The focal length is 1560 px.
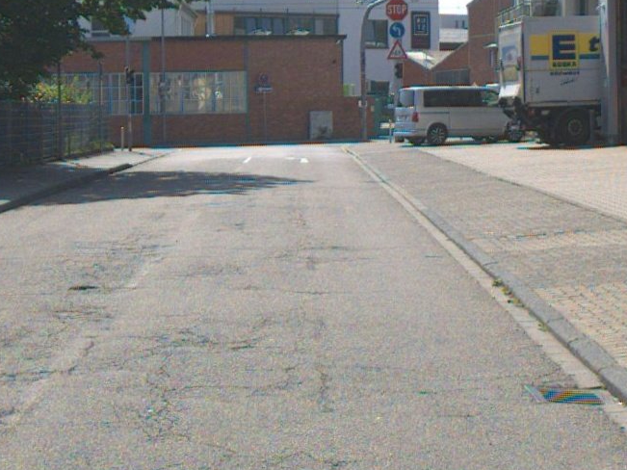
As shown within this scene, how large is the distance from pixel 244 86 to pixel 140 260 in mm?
62885

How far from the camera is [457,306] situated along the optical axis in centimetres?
1243

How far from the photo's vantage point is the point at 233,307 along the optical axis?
40.2 ft

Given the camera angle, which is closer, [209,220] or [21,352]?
[21,352]

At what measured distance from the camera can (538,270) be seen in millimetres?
14332

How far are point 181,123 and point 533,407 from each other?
70110 millimetres

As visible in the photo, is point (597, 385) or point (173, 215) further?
point (173, 215)

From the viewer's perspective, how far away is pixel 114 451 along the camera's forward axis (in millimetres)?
7207

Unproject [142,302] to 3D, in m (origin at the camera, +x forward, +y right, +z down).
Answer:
(12.57, -1.38, 0.52)

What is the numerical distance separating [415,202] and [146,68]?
53679 mm

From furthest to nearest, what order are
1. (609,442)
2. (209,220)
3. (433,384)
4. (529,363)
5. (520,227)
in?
(209,220) → (520,227) → (529,363) → (433,384) → (609,442)

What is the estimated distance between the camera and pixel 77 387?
8.71 metres

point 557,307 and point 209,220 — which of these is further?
point 209,220

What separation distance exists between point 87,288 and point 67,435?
6.35 metres

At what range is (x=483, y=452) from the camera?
728 centimetres

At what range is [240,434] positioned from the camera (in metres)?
7.46

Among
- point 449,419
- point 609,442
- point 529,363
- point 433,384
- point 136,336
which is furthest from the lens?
point 136,336

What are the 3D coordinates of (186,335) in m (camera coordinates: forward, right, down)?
(10.83, -0.88, 0.66)

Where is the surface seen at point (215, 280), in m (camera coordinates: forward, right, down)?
(14.04, -0.89, 0.39)

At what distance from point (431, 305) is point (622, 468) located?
18.7ft

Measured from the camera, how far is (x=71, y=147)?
155 ft

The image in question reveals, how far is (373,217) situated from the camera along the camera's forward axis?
22.0 metres

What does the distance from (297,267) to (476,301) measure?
3014mm
